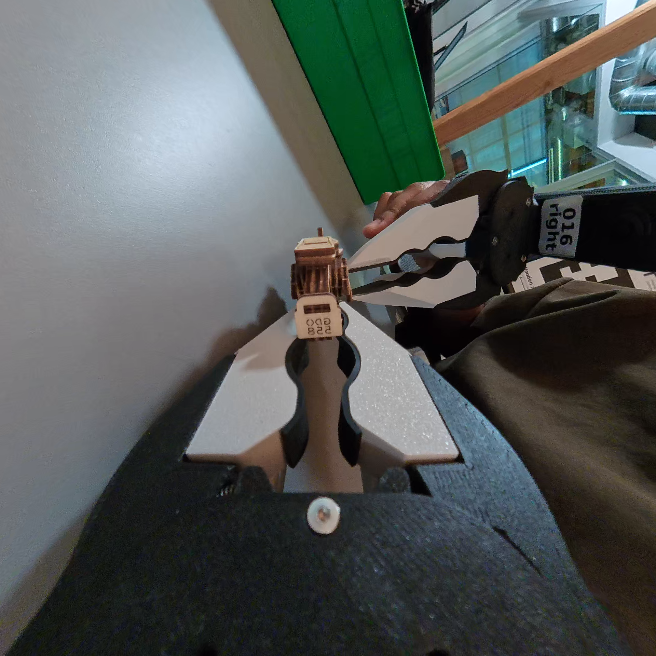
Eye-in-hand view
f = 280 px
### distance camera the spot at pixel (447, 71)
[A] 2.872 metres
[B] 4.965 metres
B

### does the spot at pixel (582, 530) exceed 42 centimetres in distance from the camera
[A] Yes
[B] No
B

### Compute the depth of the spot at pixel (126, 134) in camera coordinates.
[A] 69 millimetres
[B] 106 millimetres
B

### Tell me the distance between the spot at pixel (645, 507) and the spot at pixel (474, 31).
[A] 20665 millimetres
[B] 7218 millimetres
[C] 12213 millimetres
B

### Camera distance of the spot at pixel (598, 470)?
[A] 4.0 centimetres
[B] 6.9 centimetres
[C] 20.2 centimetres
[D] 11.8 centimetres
C

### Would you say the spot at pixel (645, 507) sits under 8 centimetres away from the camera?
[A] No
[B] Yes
A

